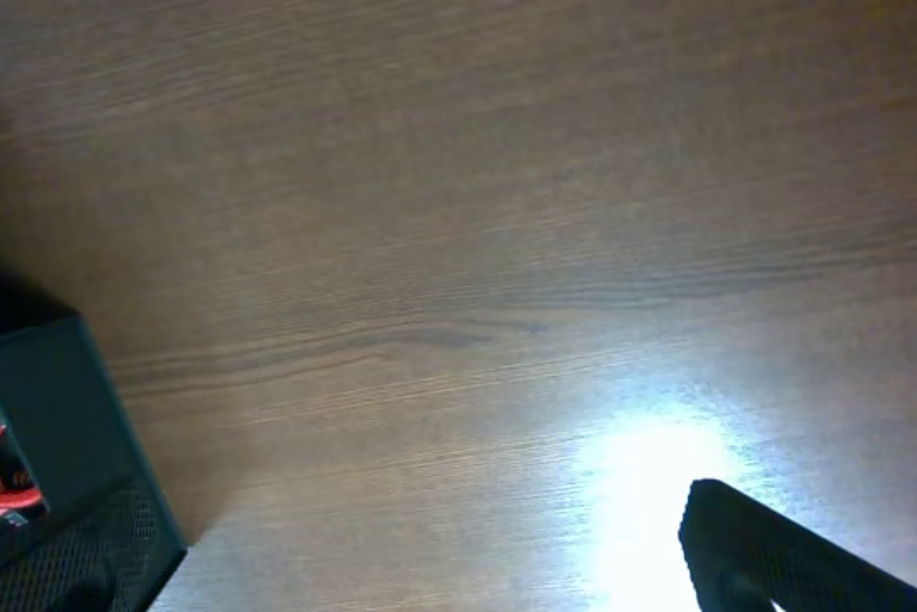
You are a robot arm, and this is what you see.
**Question:** Which direction in the image should the pliers @ [7, 500] move to be in line with the gripper? Say right or left.
**Answer:** Right

**Question:** Moving the gripper 0.42 meters ahead, are its fingertips left short of the pliers @ [7, 500]? Yes or no?
**Answer:** No

